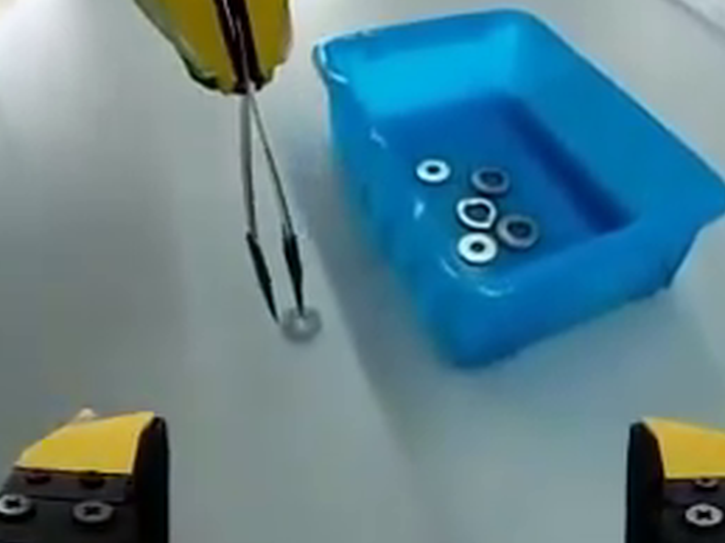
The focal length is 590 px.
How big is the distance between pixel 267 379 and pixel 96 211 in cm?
13.1

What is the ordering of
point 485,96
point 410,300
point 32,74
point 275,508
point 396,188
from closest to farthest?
1. point 275,508
2. point 396,188
3. point 410,300
4. point 485,96
5. point 32,74

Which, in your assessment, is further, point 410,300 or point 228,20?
point 410,300

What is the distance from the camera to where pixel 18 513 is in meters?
0.105

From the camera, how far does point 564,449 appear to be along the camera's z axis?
0.620 ft

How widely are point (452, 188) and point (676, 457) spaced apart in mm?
175

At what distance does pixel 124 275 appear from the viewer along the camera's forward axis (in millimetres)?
245

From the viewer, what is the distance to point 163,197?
0.909 feet

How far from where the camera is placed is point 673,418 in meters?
0.192

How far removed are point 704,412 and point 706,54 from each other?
297 millimetres

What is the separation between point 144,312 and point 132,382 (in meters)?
0.033

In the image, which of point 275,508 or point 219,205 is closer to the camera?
point 275,508

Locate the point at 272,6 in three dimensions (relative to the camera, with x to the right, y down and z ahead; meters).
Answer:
(-0.023, -0.065, 0.135)

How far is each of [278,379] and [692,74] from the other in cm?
33.2

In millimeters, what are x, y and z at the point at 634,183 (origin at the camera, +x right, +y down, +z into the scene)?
(120, -36, 240)

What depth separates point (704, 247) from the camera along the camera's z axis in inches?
9.57

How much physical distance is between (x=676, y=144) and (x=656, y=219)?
0.050 meters

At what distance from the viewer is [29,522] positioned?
10.4 cm

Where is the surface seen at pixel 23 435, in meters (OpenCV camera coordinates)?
(-0.128, 0.067, 0.193)

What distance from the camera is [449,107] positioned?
1.016ft

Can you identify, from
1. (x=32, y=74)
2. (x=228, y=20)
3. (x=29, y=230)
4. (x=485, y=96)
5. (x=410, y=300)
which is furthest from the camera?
(x=32, y=74)

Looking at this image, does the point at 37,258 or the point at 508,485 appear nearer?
the point at 508,485

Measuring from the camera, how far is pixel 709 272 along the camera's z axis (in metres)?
0.233
